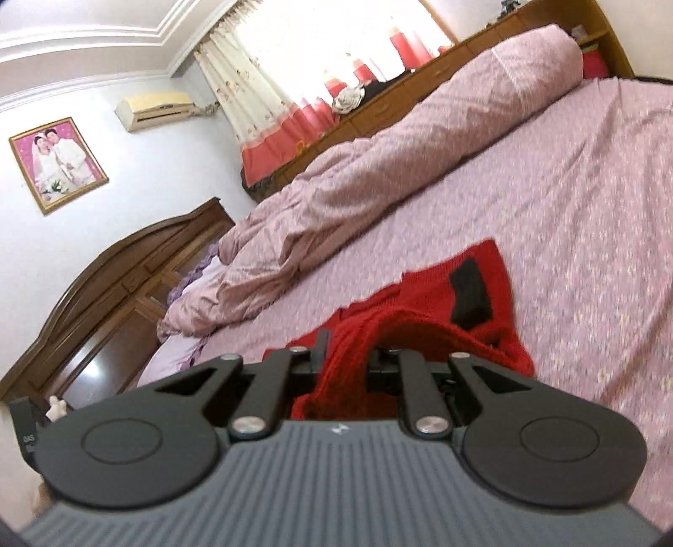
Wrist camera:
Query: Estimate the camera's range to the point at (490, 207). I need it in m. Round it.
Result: 0.5
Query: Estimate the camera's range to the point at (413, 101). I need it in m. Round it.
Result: 2.1
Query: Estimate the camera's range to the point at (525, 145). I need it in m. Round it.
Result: 0.5
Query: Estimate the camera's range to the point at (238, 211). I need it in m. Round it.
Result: 2.6
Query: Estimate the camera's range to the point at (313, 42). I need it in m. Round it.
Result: 2.3
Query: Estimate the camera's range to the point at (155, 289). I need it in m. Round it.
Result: 1.5
